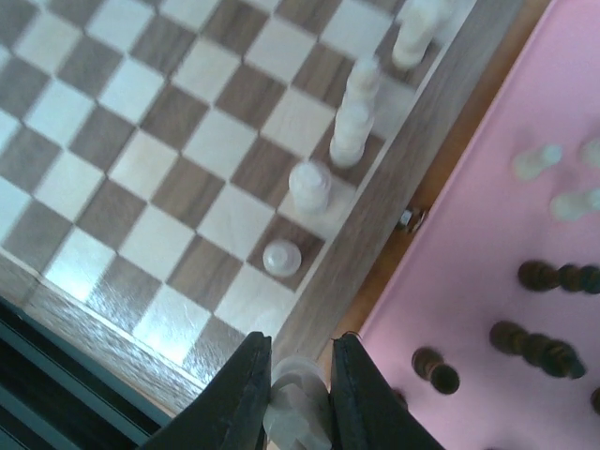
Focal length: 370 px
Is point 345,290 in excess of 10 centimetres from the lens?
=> yes
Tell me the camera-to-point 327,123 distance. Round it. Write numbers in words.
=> nineteen centimetres
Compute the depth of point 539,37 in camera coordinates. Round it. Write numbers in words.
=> twenty-one centimetres
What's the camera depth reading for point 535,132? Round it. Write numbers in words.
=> twenty-one centimetres
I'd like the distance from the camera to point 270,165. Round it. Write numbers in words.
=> nineteen centimetres
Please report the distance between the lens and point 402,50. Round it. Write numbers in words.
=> eighteen centimetres
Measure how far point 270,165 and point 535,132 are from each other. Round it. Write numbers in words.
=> fifteen centimetres
